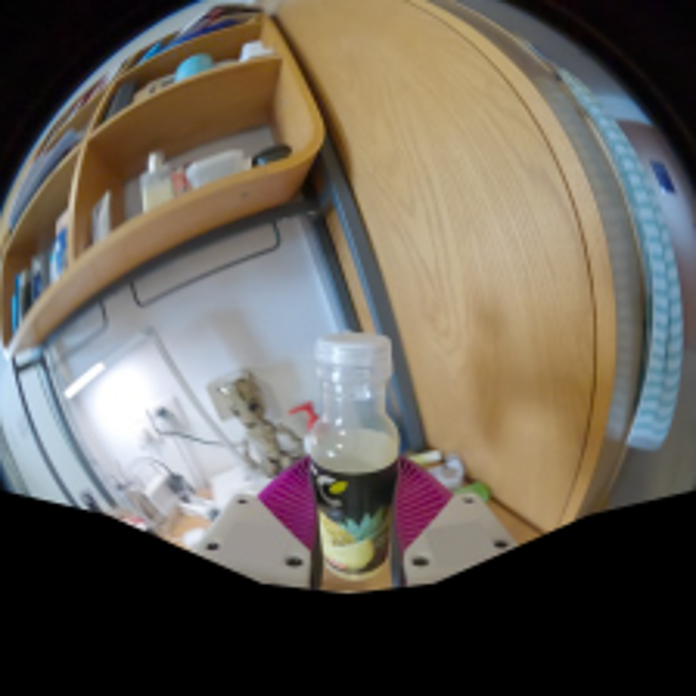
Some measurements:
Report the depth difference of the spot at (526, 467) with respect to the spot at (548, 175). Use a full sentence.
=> The extra depth of the spot at (526, 467) over the spot at (548, 175) is 5 inches.
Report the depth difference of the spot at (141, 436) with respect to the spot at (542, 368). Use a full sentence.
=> The extra depth of the spot at (141, 436) over the spot at (542, 368) is 12 inches.
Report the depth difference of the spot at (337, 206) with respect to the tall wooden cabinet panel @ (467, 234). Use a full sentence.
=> The extra depth of the spot at (337, 206) over the tall wooden cabinet panel @ (467, 234) is 6 inches.
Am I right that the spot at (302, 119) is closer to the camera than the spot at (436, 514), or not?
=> nope
